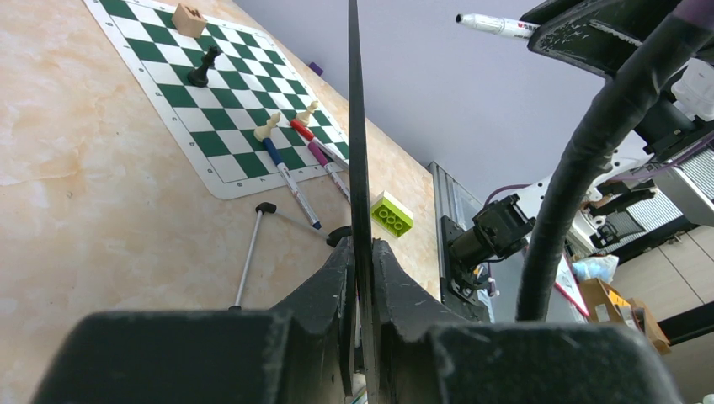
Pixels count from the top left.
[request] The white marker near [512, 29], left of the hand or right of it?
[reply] right
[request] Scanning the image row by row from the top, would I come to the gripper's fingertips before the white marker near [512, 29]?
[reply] no
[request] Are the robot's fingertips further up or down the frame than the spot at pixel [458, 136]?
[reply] down
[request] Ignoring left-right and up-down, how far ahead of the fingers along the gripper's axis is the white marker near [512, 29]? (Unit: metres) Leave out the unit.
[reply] 0.13
